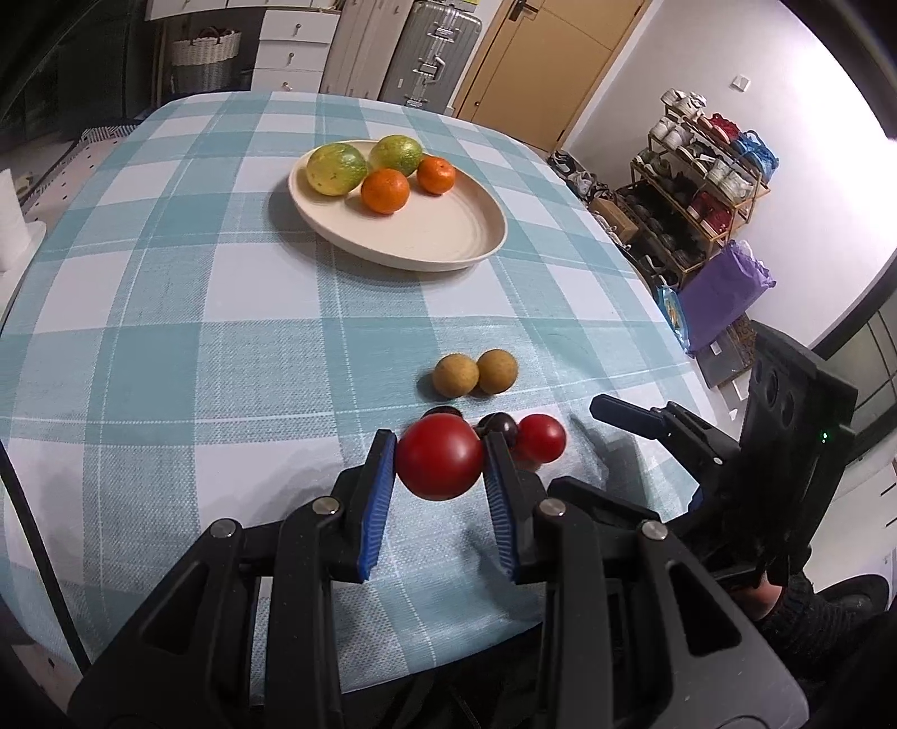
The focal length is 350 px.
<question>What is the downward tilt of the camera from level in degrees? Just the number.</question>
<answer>51</answer>
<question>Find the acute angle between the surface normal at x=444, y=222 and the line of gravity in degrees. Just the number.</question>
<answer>0</answer>
